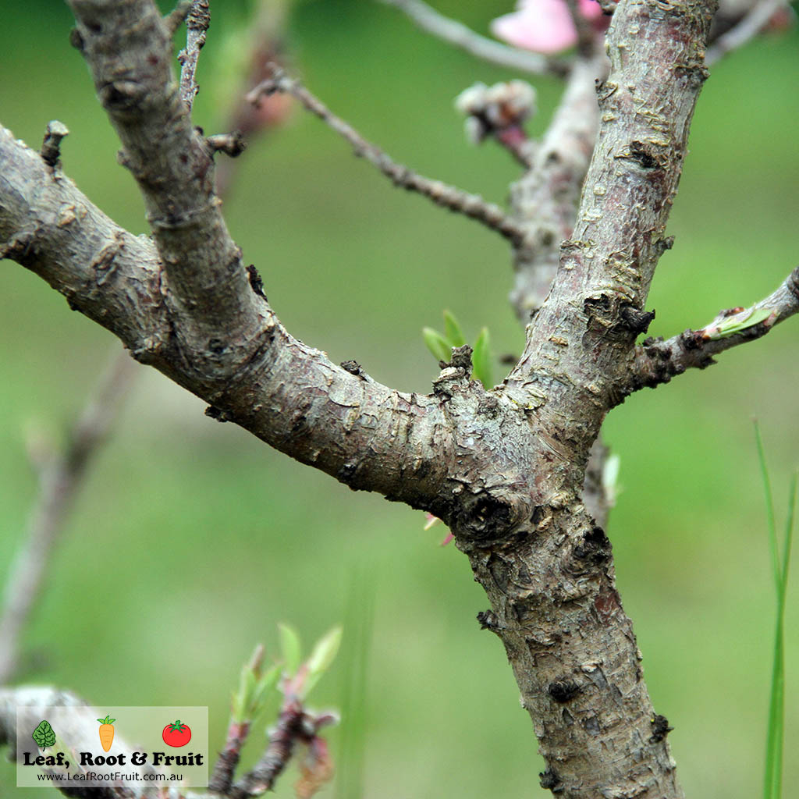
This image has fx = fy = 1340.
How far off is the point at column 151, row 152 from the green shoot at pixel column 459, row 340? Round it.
approx. 15 centimeters
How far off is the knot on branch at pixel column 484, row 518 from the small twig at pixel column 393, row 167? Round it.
approx. 18 centimeters
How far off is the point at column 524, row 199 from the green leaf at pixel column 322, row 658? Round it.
approx. 19 centimeters
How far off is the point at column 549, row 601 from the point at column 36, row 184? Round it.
approx. 16 centimeters
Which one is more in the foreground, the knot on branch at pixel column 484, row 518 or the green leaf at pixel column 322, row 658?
the knot on branch
